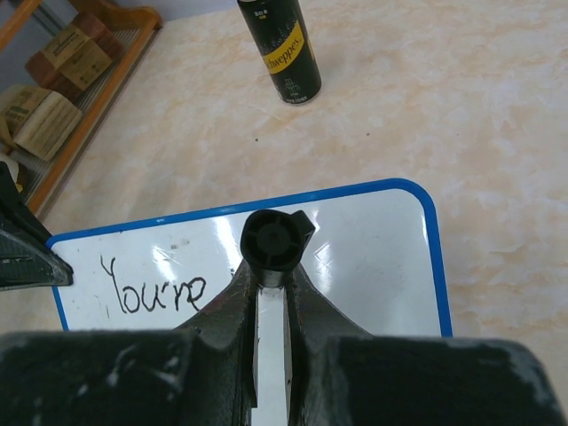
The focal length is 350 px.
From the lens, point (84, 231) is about 26.8 cm away.
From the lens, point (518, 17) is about 38.7 cm away.
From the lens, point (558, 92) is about 33.3 cm away.
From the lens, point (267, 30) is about 34.2 cm away.
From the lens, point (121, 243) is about 25.8 cm away.
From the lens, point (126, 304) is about 26.6 cm away.
